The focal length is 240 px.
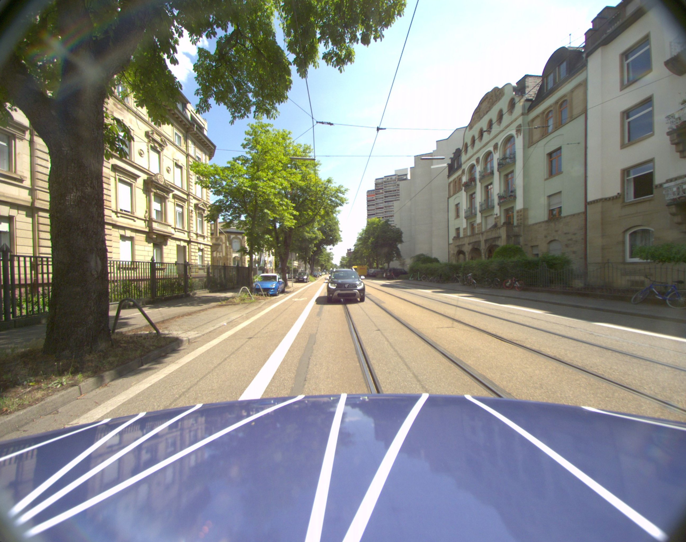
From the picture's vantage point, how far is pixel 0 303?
6.30 m

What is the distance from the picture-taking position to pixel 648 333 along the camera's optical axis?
6.10 metres

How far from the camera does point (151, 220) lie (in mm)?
18712

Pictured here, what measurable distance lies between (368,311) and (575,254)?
58.4ft

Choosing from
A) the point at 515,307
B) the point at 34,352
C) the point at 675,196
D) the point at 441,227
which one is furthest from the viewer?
the point at 441,227

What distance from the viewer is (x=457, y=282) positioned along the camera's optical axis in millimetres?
24670

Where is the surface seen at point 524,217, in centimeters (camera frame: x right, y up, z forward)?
(1604, 499, 2150)

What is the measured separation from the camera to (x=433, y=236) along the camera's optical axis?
42874mm

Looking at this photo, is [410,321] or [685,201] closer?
[410,321]

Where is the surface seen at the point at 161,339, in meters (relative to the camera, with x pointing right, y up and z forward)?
(-4.68, -1.68, 6.15)

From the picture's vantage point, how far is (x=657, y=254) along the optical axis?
380 inches

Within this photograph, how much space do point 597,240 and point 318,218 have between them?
64.9 feet

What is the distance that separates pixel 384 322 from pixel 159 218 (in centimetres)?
2202

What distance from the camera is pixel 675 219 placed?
1169cm

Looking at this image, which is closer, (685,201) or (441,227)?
(685,201)

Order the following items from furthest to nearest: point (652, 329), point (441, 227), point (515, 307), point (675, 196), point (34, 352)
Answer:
point (441, 227) → point (675, 196) → point (515, 307) → point (652, 329) → point (34, 352)

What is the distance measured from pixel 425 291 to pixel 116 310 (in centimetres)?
1677

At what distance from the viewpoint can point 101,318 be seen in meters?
4.24

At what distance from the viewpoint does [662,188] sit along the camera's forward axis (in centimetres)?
1180

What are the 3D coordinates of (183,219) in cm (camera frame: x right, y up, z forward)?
(-1557, 523, 2334)

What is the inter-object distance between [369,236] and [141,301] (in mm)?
57301

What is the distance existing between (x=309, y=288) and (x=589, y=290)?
19.7 meters

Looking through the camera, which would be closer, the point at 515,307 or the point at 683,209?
the point at 515,307
